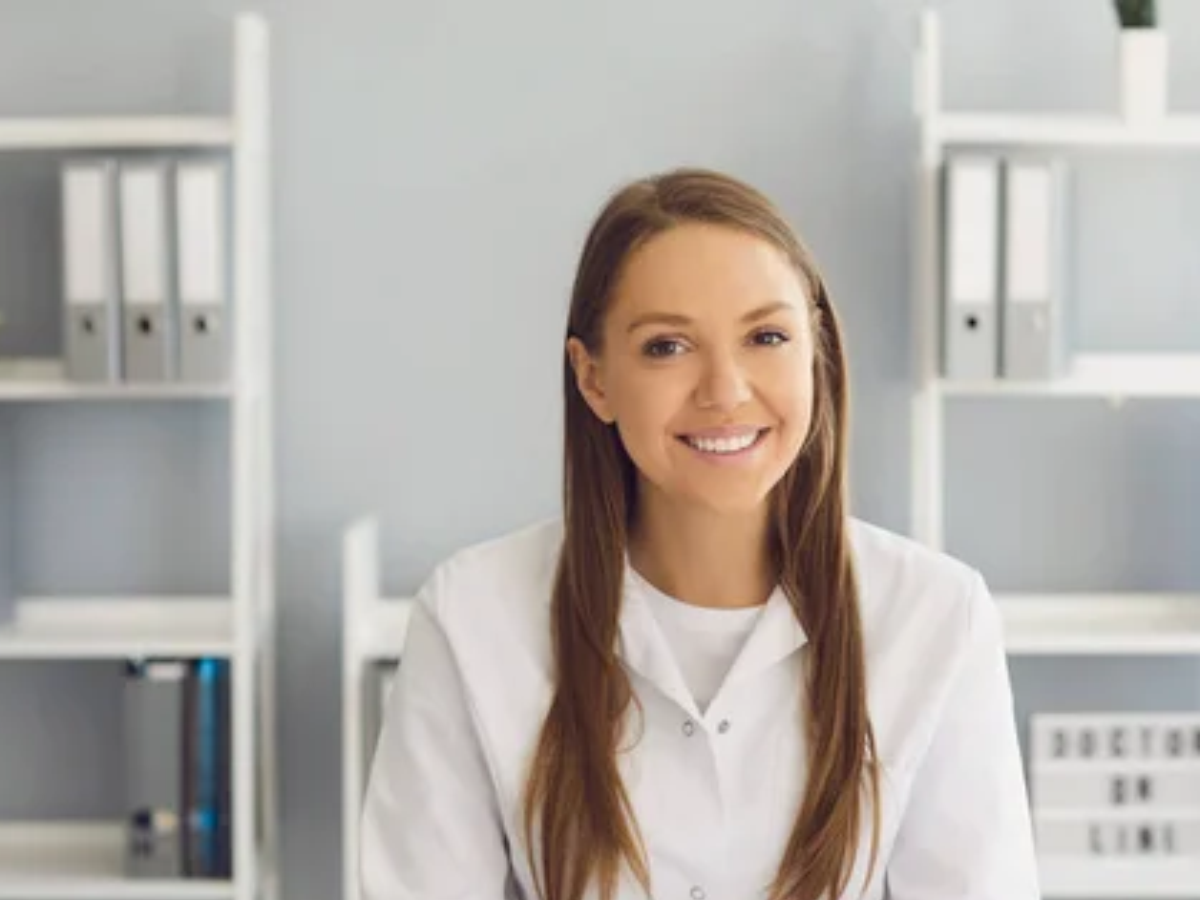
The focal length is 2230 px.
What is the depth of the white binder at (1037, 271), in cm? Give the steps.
Edge pixels: (1033, 160), (1033, 380)
Real span ≈ 29.1 cm
Span in pixels = 380 - 160 = 220 px
Distance = focal length × real span / span in pixels = 2230 × 29.1 / 220 = 295.0 cm
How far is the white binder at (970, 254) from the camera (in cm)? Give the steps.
Edge pixels: (972, 154), (970, 380)
Real span ≈ 29.9 cm
Span in pixels = √((972 - 970)² + (380 - 154)²) = 226 px
Distance = focal length × real span / span in pixels = 2230 × 29.9 / 226 = 295.0 cm
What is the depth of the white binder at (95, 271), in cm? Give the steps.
Edge pixels: (88, 160), (93, 380)
Real span ≈ 29.4 cm
Span in pixels = √((93 - 88)² + (380 - 160)²) = 220 px
Distance = focal length × real span / span in pixels = 2230 × 29.4 / 220 = 298.0 cm
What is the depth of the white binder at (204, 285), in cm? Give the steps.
Edge pixels: (199, 160), (204, 382)
Real span ≈ 29.5 cm
Span in pixels = √((204 - 199)² + (382 - 160)²) = 222 px
Distance = focal length × real span / span in pixels = 2230 × 29.5 / 222 = 296.3 cm
